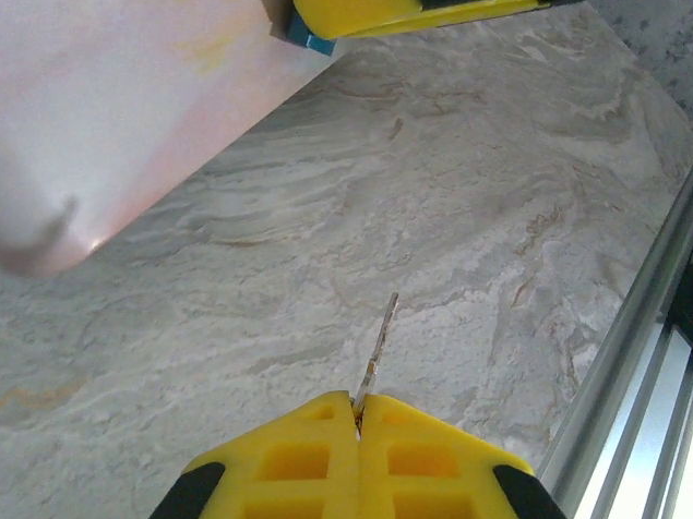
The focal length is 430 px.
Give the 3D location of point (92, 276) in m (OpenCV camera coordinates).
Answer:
(-0.098, 0.007, 0.165)

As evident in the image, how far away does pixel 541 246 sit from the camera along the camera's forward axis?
294 mm

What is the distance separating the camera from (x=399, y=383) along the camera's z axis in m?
0.204

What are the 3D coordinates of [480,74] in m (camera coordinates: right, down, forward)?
(0.112, -0.154, 0.353)

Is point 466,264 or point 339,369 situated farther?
point 466,264

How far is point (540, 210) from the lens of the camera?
0.311 m

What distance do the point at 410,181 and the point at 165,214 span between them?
144 mm

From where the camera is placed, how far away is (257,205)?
0.689 ft

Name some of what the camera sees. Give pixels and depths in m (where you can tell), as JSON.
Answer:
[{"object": "key", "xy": [377, 348]}, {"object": "marble table", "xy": [489, 216], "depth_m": 0.283}]

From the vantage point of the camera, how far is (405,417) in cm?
7.9

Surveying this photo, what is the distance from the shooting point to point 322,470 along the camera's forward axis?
0.231 ft

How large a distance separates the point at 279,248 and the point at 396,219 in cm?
7.5

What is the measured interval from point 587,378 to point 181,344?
9.32 inches

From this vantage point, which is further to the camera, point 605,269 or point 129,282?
point 605,269

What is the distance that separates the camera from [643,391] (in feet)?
0.916

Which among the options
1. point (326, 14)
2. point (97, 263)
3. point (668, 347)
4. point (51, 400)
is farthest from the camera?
point (668, 347)

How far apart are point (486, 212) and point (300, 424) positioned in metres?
0.239

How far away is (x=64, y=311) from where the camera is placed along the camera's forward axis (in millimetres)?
157
